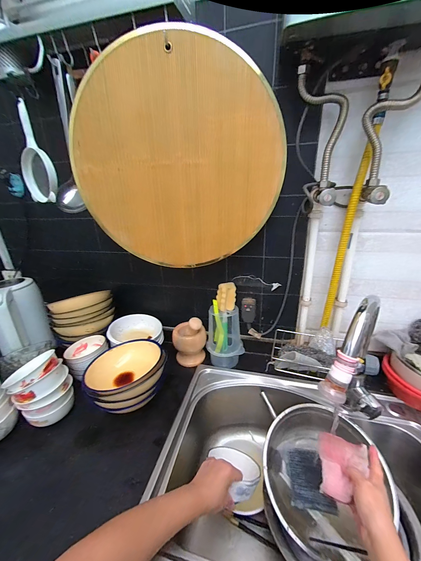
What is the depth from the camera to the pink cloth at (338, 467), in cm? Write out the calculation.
Opposite edges: (341, 437), (341, 503)
Physical size across the line of sight ≈ 12.1 cm
Apparent size = 503 - 437 = 66 px
Focal length ≈ 230 px
Distance from the camera = focal length · physical size / apparent size = 230 · 12.1 / 66 = 42.2 cm
